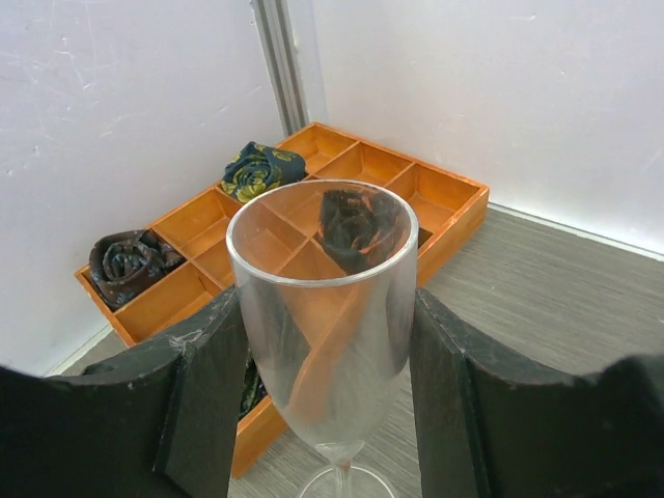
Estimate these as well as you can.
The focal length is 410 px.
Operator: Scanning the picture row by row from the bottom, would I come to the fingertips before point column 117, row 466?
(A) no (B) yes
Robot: A
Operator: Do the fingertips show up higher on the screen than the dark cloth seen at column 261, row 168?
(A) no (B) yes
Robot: A
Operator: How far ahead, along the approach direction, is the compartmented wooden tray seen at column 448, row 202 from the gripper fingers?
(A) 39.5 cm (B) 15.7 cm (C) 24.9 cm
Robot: C
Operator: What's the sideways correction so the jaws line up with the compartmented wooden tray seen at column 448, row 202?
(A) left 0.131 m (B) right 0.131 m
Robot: B
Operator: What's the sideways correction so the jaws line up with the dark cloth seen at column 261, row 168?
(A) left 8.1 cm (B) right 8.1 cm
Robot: A
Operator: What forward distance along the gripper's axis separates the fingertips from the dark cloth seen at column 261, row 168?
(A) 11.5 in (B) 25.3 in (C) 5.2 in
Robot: A
